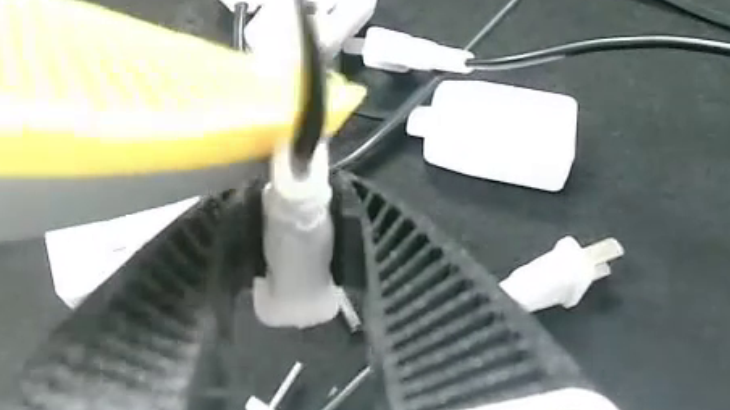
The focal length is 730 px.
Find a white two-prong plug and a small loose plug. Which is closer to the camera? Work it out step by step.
White two-prong plug: at (296, 251), depth ≈ 11.7 cm
Small loose plug: at (561, 273), depth ≈ 21.7 cm
Comparison: 11.7 < 21.7
Closer to the camera: white two-prong plug
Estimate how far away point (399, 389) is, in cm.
8.5
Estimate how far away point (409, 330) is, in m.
0.093
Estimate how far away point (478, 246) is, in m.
0.239
